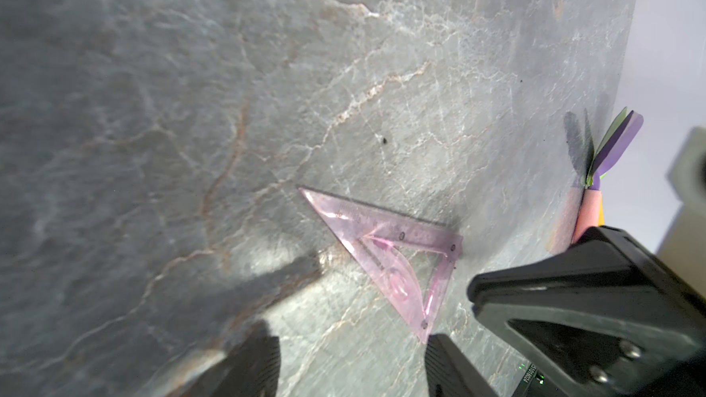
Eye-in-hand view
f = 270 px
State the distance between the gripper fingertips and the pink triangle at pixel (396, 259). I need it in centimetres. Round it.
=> around 5 centimetres
